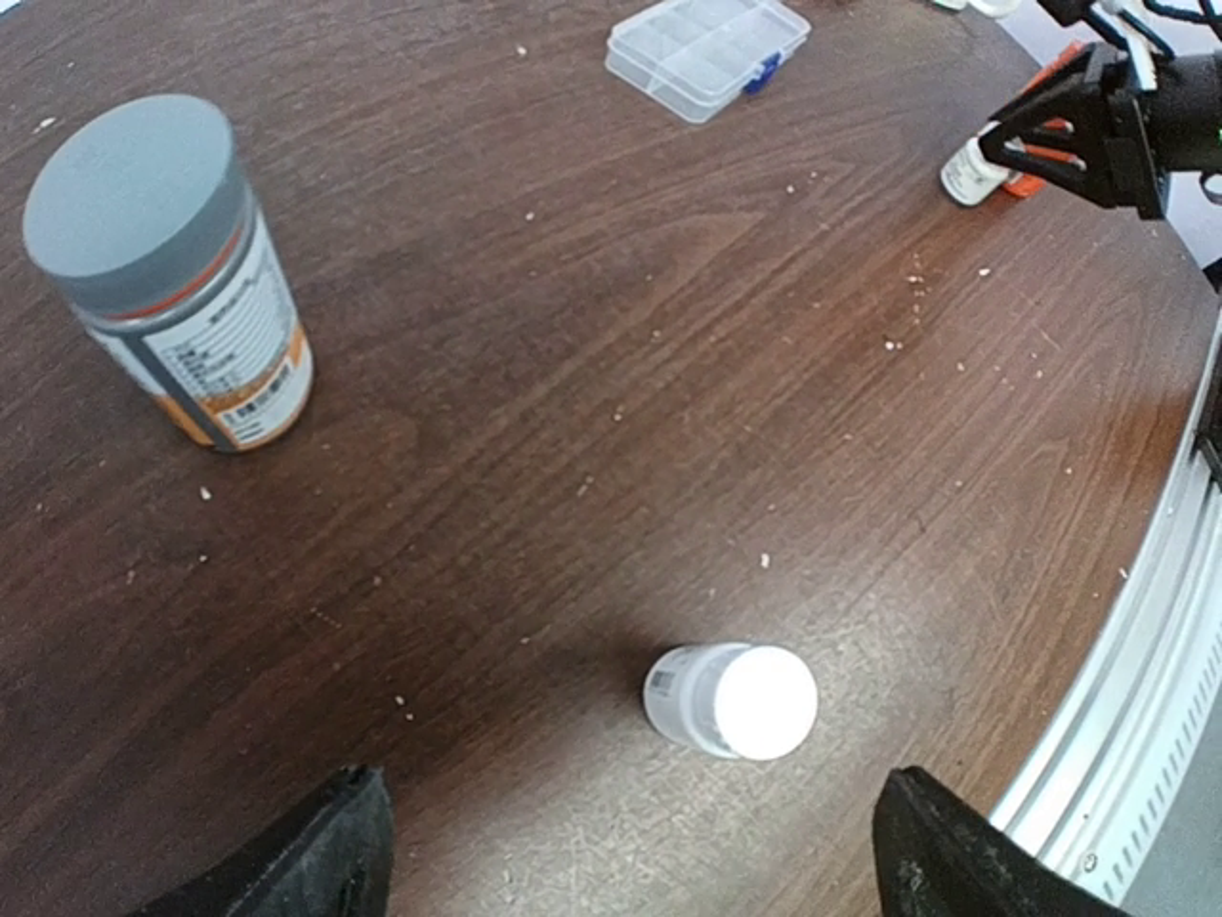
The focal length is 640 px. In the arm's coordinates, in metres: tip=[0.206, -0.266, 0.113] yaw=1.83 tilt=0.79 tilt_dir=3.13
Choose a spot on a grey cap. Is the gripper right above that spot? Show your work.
Grey cap: pixel (138, 201)
Going straight down, the gripper lands at: (549, 751)
Gap right in the image ≈ -0.105 m
Gap up in the image ≈ 0.103 m
Image right, in the arm's axes = (cos(yaw), sin(yaw)) = (cos(1.83), sin(1.83)) = (-0.256, 0.967)
Image up, in the arm's axes = (-sin(yaw), cos(yaw)) = (-0.967, -0.256)
Move = gap right × image right + gap up × image up = -0.105 × (-0.256, 0.967) + 0.103 × (-0.967, -0.256) = (-0.073, -0.128) m
Goal = tip + move = (0.206, -0.266) + (-0.073, -0.128) = (0.133, -0.394) m
Length of the move = √((-0.073)² + (-0.128)²) = 0.147 m
Lined up (within 0.02 m)? 0.147 ≥ 0.02, so no
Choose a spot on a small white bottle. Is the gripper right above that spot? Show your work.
Small white bottle: pixel (718, 698)
Going straight down, the gripper lands at: (549, 751)
Gap right in the image ≈ 0.033 m
Gap up in the image ≈ 0.018 m
Image right, in the arm's axes = (cos(yaw), sin(yaw)) = (cos(1.83), sin(1.83)) = (-0.256, 0.967)
Image up, in the arm's axes = (-sin(yaw), cos(yaw)) = (-0.967, -0.256)
Move = gap right × image right + gap up × image up = 0.033 × (-0.256, 0.967) + 0.018 × (-0.967, -0.256) = (-0.026, 0.027) m
Goal = tip + move = (0.206, -0.266) + (-0.026, 0.027) = (0.180, -0.239) m
Length of the move = √((-0.026)² + 0.027²) = 0.037 m
Lined up (within 0.02 m)? 0.037 ≥ 0.02, so no
